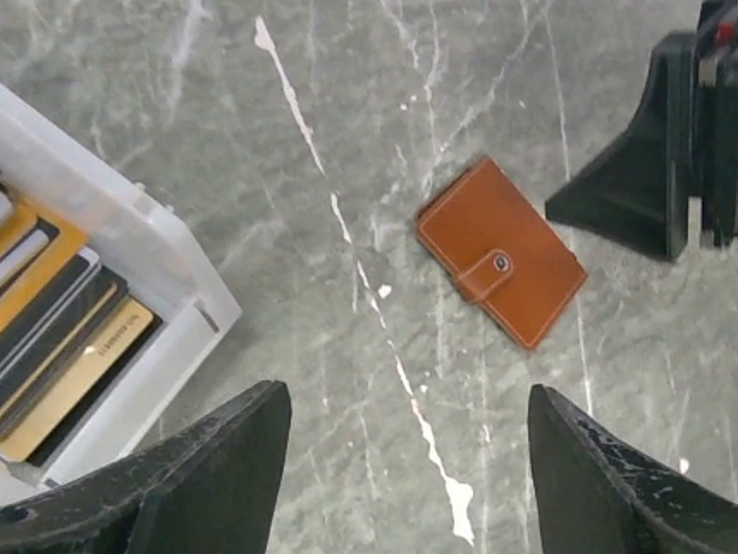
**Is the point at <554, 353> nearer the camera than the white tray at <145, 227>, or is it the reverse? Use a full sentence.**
Between the point at <554, 353> and the white tray at <145, 227>, the one more in the foreground is the white tray at <145, 227>.

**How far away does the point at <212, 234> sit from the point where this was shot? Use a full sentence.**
The estimated depth of the point at <212, 234> from the camera is 36.5 centimetres.

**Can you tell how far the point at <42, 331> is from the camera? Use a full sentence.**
From where the picture was taken, the point at <42, 331> is about 30.9 centimetres away.

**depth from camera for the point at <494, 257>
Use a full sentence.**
The depth of the point at <494, 257> is 41.1 centimetres.

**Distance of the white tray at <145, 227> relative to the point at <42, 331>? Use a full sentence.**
The distance separating the point at <42, 331> and the white tray at <145, 227> is roughly 7.7 centimetres.

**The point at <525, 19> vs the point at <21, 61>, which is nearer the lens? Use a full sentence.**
Measured from the camera, the closer of the point at <525, 19> and the point at <21, 61> is the point at <21, 61>.

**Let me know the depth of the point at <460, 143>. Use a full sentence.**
Seen from the camera, the point at <460, 143> lies at a depth of 43.9 centimetres.

